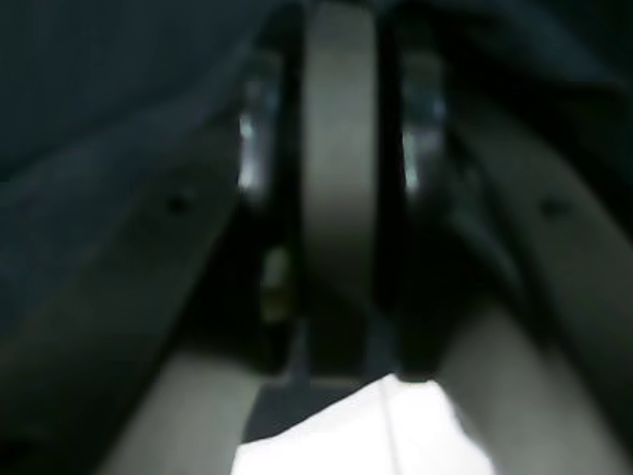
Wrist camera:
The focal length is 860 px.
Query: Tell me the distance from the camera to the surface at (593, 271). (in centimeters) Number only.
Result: 7.4
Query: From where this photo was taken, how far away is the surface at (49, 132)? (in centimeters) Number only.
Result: 23.5
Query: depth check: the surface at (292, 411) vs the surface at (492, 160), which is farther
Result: surface at (292, 411)
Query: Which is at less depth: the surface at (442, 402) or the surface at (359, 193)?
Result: surface at (359, 193)
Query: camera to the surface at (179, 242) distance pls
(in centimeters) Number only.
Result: 8.2
